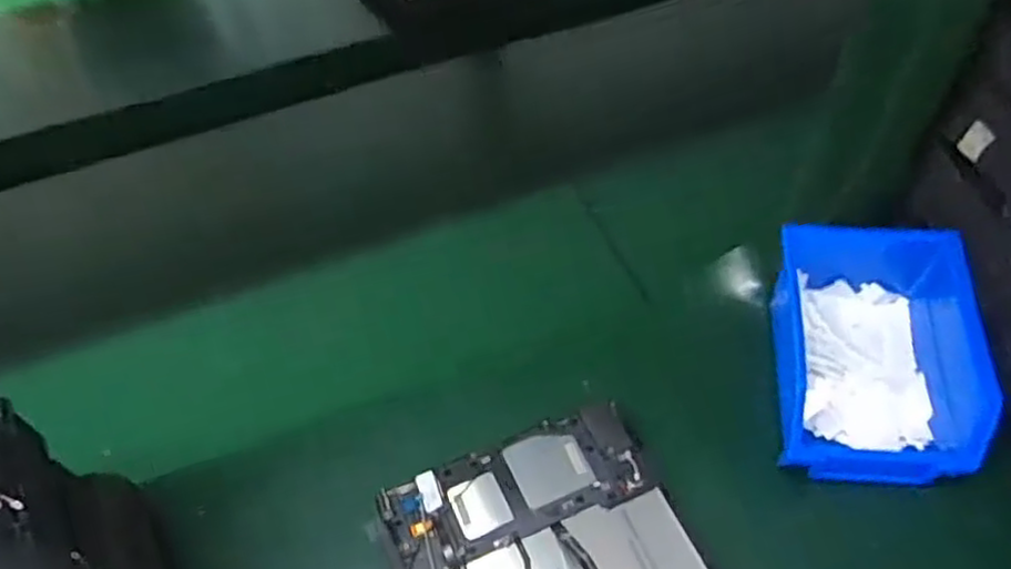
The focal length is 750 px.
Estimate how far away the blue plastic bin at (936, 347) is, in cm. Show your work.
Edge pixels: (887, 230), (887, 484)
Physical size ≈ 15.3 cm
Apparent size = 484 - 230 = 254 px
Distance = focal length × physical size / apparent size = 750 × 15.3 / 254 = 45.2 cm
